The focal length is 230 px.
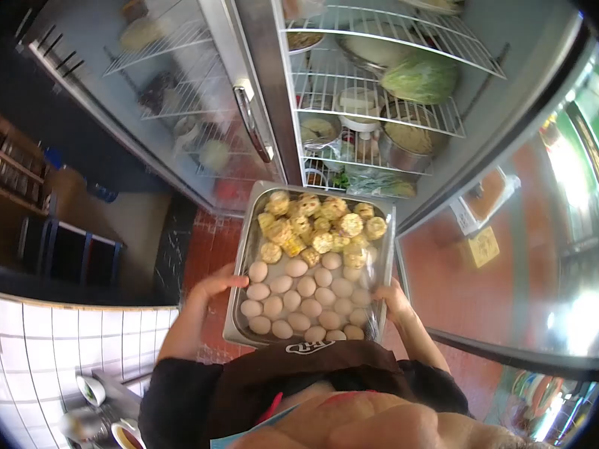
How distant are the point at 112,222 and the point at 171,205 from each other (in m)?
1.082

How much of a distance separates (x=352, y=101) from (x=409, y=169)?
0.600 m

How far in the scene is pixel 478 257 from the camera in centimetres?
111.9

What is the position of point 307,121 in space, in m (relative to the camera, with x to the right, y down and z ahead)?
(0.034, -0.386, 0.804)

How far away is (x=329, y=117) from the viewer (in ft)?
2.627

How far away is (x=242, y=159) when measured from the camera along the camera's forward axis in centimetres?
111.4

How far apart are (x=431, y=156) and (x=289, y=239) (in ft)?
2.106

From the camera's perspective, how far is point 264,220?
0.492 metres

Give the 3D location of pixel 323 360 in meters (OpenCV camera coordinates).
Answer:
(0.033, 0.181, 0.268)

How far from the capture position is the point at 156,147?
2.550ft

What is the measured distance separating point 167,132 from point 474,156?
109.6 cm

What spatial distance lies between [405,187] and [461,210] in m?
0.329

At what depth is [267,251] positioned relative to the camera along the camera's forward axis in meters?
0.479

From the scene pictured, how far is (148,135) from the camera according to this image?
70.6 cm

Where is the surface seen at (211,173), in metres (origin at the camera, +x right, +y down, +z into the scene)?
(-0.463, -0.267, 1.135)

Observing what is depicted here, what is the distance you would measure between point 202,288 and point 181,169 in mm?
779

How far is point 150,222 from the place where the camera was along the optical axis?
160.3 cm

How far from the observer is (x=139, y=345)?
918 mm
